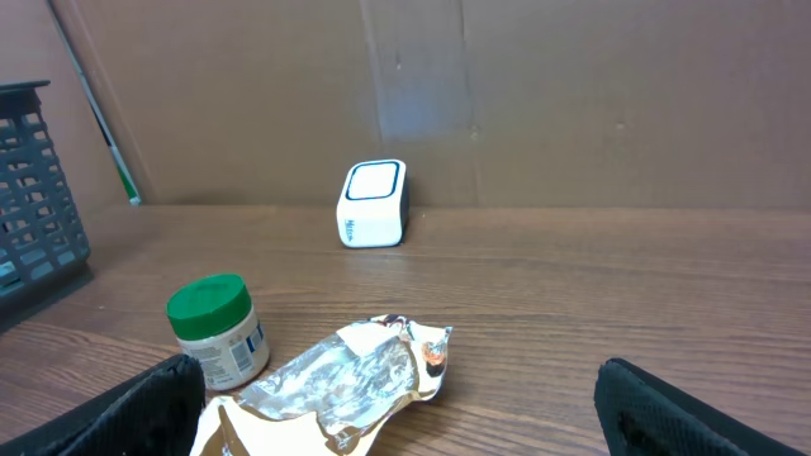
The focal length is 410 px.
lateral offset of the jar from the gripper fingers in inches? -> Left 6.1 inches
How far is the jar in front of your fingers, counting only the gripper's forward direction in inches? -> About 7.9 inches
